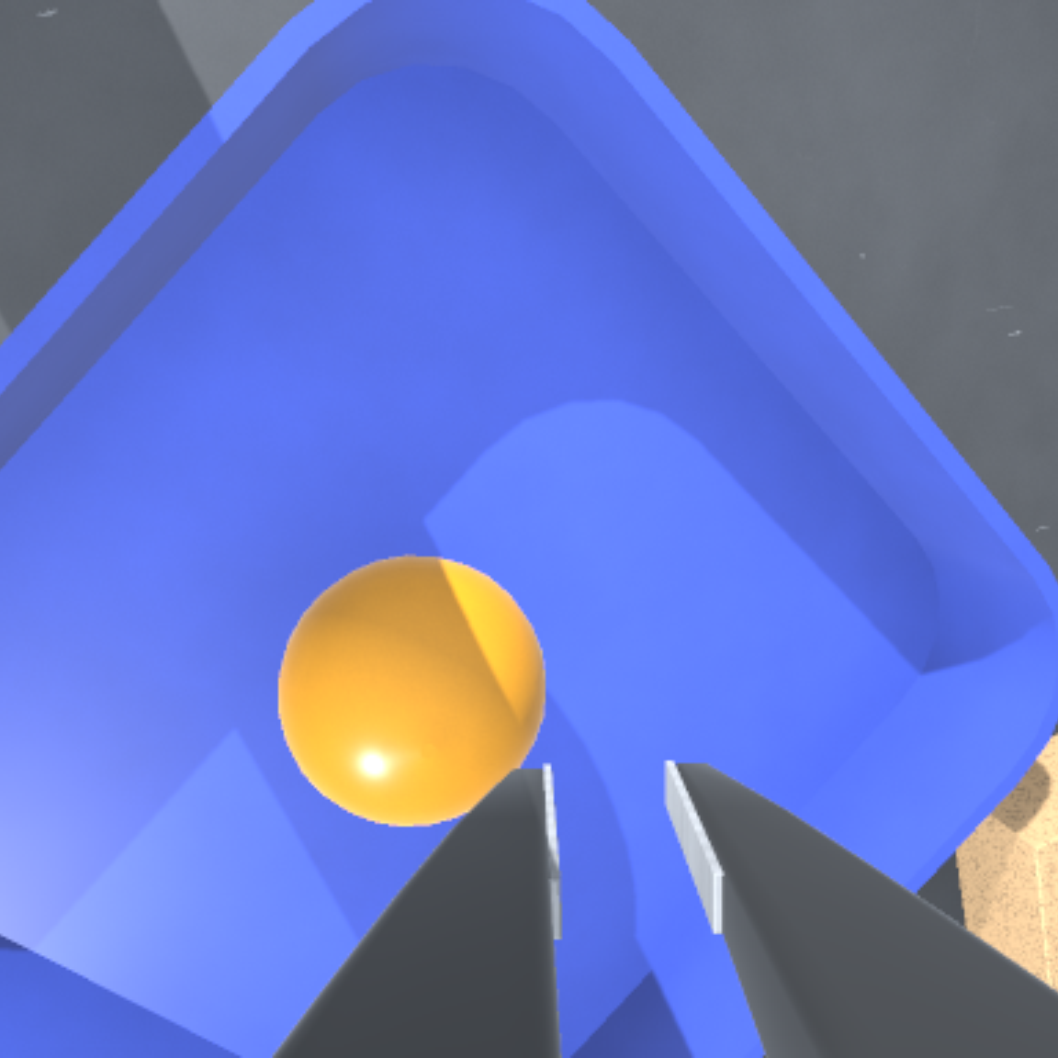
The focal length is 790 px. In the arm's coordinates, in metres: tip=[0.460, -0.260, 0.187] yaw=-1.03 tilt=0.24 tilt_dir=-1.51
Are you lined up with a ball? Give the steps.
Ball: pixel (411, 690)
Going straight down, the gripper lands at: (466, 542)
Offset right in the image ≈ -0.023 m
Offset up in the image ≈ -0.014 m
Image right, in the arm's axes = (cos(yaw), sin(yaw)) = (cos(-1.03), sin(-1.03)) = (0.515, -0.857)
Image up, in the arm's axes = (-sin(yaw), cos(yaw)) = (0.857, 0.515)
Move = offset right × image right + offset up × image up = -0.023 × (0.515, -0.857) + (-0.014) × (0.857, 0.515) = (-0.024, 0.013) m
Target = tip + move = (0.460, -0.260) + (-0.024, 0.013) = (0.436, -0.247) m
Length of the move = √((-0.024)² + 0.013²) = 0.027 m
Lined up (within 0.02 m)? 0.027 ≥ 0.02, so no
